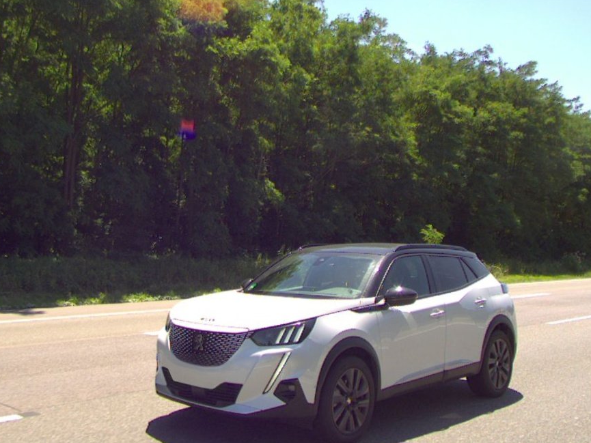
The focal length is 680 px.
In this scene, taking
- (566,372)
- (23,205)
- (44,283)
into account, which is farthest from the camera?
(23,205)

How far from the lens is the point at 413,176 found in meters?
39.8

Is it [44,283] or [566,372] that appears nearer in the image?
[566,372]

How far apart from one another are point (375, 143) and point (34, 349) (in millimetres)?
29019

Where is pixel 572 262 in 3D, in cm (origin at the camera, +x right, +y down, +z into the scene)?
(1818, 274, 4990)

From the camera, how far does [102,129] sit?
79.2 ft

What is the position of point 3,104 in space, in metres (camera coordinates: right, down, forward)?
(-8.70, -3.43, 19.25)

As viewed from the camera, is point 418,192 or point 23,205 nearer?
point 23,205

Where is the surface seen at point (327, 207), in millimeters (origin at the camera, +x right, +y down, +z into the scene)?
(1534, -699, 36550)

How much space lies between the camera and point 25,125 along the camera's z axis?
68.7 feet

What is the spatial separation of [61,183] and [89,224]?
78.6 inches

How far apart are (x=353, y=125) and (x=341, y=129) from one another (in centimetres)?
68

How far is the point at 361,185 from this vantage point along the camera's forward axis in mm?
37199

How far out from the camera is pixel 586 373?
8.65 metres

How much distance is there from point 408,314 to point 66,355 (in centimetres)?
497

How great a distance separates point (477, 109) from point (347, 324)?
151 feet

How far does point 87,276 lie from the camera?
20209 millimetres

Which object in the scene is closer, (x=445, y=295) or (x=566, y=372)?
(x=445, y=295)

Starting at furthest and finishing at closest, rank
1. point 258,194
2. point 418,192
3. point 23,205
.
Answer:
point 418,192 > point 258,194 > point 23,205

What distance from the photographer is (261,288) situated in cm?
673

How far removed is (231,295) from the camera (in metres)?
6.39

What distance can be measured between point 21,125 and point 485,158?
31652mm

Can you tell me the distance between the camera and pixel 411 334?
605 centimetres
